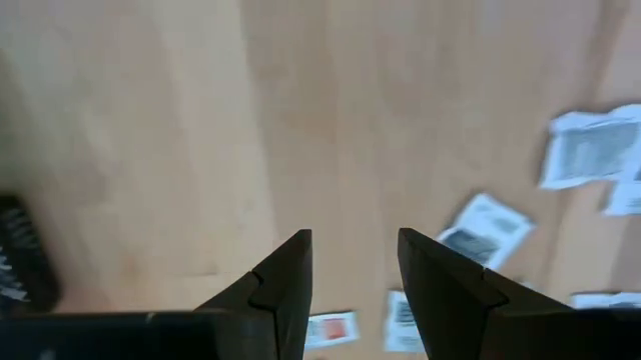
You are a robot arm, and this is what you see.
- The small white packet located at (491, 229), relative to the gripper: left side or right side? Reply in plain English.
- Right, that's it.
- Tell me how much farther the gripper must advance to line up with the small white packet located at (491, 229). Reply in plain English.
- 97mm ahead.
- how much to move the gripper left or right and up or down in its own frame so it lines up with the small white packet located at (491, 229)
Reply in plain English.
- You'd move 102mm to the right and 48mm down.
